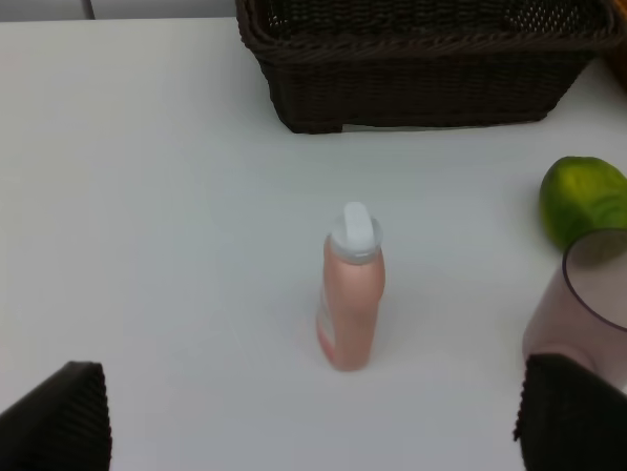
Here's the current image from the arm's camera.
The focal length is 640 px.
For the mauve cup to get to the pink bottle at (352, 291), it must be dragged across the image to the left.
Horizontal move in the image needed to bring the dark basket at (367, 45) to the mauve cup: right.
Carrying the dark basket at (367, 45) to the green fruit at (583, 191) means a horizontal move to the right in the frame.
Vertical direction in the photo, the dark basket at (367, 45) to the mauve cup: down.
The way the green fruit at (583, 191) must go, vertically in the frame, to land at the pink bottle is down.
